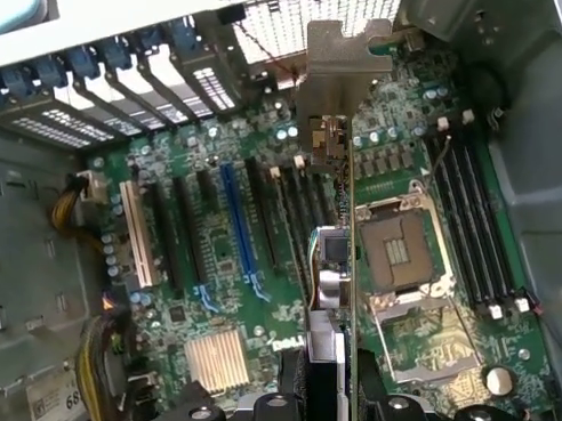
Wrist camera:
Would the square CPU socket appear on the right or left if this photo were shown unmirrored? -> right
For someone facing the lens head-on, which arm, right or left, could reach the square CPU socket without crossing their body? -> left
